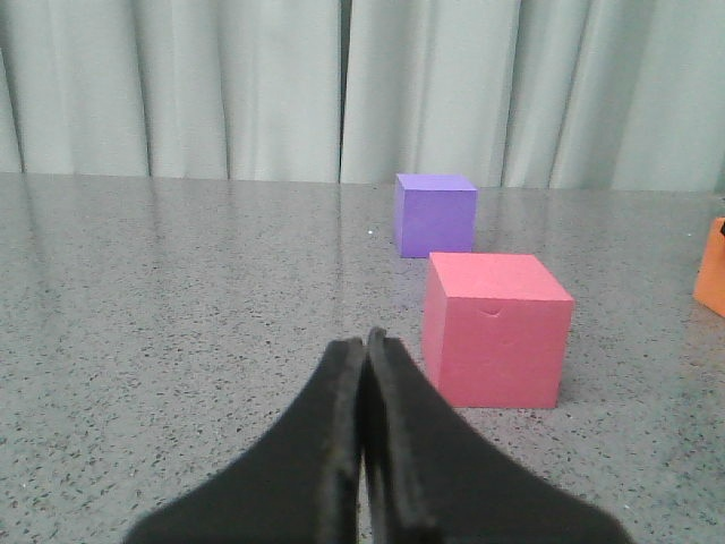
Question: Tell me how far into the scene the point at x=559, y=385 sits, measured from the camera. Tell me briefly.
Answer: About 0.295 m.

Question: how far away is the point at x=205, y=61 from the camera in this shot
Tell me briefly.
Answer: About 0.663 m from the camera.

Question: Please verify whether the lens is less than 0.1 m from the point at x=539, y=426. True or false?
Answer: False.

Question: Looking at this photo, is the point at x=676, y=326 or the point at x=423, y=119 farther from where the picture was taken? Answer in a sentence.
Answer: It would be the point at x=423, y=119.

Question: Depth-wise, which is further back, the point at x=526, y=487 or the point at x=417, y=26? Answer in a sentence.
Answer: The point at x=417, y=26 is farther.

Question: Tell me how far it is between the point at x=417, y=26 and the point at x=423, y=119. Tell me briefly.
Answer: roughly 0.109 m

